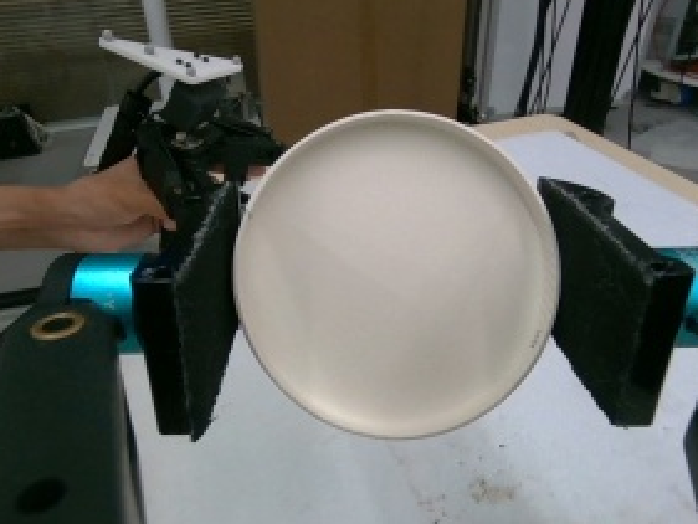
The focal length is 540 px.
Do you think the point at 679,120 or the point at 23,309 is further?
the point at 679,120

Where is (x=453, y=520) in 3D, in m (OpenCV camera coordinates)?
(0.050, 0.123, 0.260)

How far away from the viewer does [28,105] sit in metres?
2.49

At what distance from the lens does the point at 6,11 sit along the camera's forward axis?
2252mm

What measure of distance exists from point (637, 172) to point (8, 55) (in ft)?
8.72

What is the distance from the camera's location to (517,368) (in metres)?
0.09

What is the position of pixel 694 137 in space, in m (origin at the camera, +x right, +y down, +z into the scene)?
(1.441, -0.520, 2.239)

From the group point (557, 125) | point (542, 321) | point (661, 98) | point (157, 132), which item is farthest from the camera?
point (661, 98)

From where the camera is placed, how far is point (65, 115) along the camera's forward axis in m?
2.58

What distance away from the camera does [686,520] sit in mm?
255

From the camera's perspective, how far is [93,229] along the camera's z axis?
387 millimetres

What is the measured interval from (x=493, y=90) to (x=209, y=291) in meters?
2.12

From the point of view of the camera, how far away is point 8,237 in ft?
1.25

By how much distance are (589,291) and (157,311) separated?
0.215ft

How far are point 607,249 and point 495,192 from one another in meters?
0.02

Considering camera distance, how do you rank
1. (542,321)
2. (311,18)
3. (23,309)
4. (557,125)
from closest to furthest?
(542,321)
(557,125)
(23,309)
(311,18)

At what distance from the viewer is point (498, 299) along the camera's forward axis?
93 mm

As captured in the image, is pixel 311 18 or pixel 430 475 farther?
pixel 311 18

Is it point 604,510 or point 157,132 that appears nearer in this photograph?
point 604,510

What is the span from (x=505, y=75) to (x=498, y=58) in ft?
0.26

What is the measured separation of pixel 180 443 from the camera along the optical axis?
0.986 feet

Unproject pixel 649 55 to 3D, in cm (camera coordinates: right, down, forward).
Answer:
(149.3, -102.6, 265.4)

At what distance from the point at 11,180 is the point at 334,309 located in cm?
249.5
